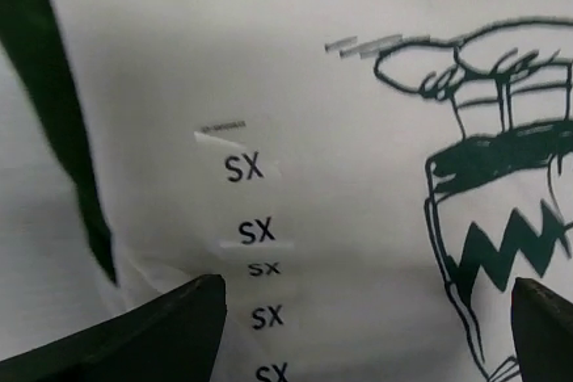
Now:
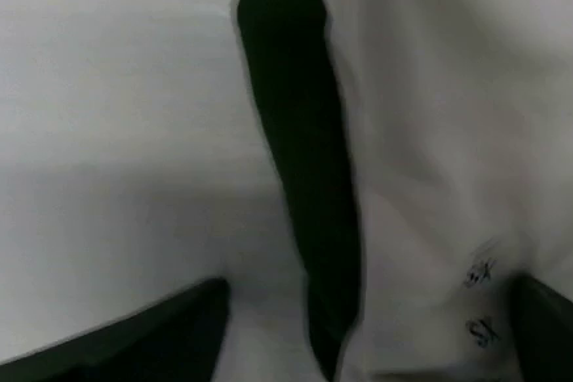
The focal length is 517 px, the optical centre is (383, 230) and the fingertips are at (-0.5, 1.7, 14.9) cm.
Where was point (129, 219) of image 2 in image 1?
out of view
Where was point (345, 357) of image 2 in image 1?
[116, 253]
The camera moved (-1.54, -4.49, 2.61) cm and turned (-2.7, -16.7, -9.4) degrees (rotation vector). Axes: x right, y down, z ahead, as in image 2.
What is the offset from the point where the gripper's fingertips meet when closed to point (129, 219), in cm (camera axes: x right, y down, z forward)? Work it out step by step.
In image 1: out of view, so can't triangulate
Depth by eye: about 13.9 cm
Right of the camera = (x - centre x) * depth / focal length = (129 - 383) * 13.9 / 517 = -6.8 cm
Down from the camera = (y - centre y) * depth / focal length = (219 - 230) * 13.9 / 517 = -0.3 cm
Offset = (right, down, depth) - fingertips = (-6.8, -0.3, 13.9) - (-0.5, 1.7, 14.9) = (-6.3, -2.0, -1.0) cm
Between the fingers? no
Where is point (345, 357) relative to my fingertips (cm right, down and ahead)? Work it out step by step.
In image 1: (116, 253)
Lens distortion: small
With the camera's turn undone = (116, 253) rotated by (2.7, 16.7, 9.4) degrees = (287, 199)
Disparity in y = 199 - 357 = -158 px
Pixels from centre = 199 - 230 = -31 px
Depth = (focal length * move down - pixels from centre * move ahead) / disparity = (517 * (-4.49) - (-31) * 2.61) / (-158) = (-2321.33 - (-80.91)) / (-158) = -2240.42 / (-158) = 14.2 cm
Right of the camera = (x - centre x) * depth / focal length = (345 - 383) * 14.2 / 517 = -1.0 cm
Down from the camera = (y - centre y) * depth / focal length = (357 - 230) * 14.2 / 517 = 3.5 cm
Offset = (right, down, depth) - fingertips = (-1.0, 3.5, 14.2) - (-0.5, 1.7, 14.9) = (-0.5, 1.8, -0.7) cm
Between the fingers? yes
